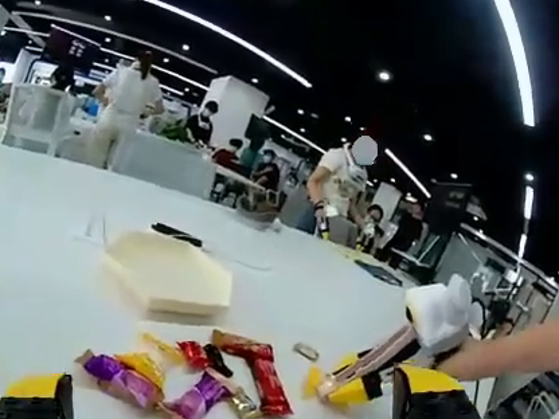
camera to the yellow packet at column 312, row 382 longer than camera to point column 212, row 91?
No

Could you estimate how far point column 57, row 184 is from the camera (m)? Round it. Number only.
0.55

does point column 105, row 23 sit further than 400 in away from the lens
No

